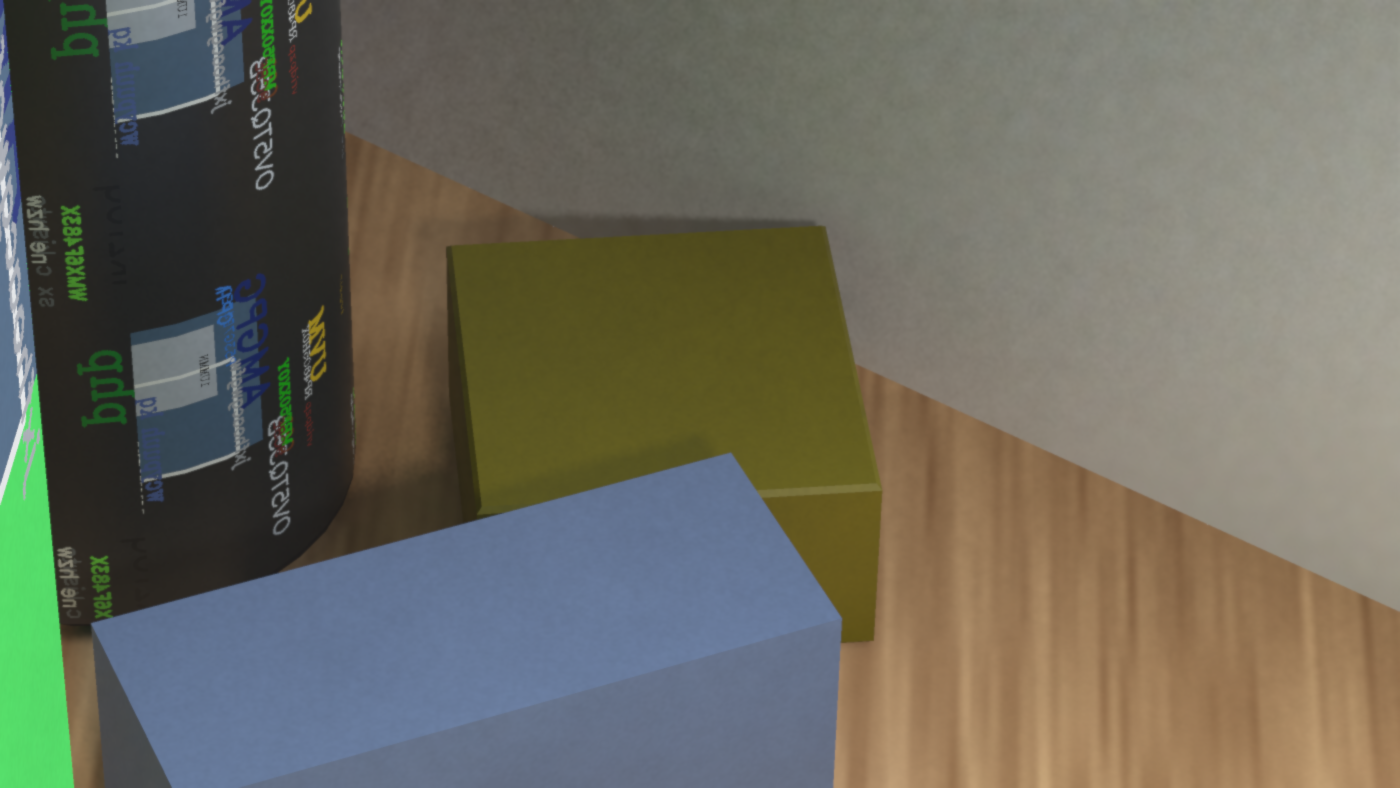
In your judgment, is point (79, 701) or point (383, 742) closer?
point (383, 742)

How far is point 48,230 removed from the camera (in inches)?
22.79

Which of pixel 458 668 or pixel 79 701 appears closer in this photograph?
pixel 458 668

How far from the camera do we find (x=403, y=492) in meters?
0.647

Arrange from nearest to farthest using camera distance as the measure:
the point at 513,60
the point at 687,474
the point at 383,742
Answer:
the point at 383,742, the point at 687,474, the point at 513,60

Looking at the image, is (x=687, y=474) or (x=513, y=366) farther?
(x=513, y=366)

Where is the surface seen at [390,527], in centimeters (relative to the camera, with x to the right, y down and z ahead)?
(-4.1, 1.8, 64.2)

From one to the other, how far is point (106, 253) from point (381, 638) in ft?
0.200

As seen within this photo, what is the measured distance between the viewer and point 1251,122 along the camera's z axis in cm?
60.3

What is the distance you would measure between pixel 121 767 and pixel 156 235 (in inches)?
2.57

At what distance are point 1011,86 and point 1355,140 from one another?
0.051 m

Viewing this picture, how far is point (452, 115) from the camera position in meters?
0.694

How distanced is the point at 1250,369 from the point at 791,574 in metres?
0.085

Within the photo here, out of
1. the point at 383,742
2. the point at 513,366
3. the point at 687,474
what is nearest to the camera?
the point at 383,742

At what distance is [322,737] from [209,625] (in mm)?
24

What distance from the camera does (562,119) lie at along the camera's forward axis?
26.78 inches

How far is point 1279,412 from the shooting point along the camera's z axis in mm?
627

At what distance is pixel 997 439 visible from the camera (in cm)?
65.8

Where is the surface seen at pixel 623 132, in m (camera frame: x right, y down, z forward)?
(-0.011, -0.037, 0.674)

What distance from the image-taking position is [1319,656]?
0.626m

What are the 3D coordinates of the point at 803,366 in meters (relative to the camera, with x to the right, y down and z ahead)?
(0.014, -0.004, 0.627)

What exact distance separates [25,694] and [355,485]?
0.767 feet

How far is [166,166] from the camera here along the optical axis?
1.891ft
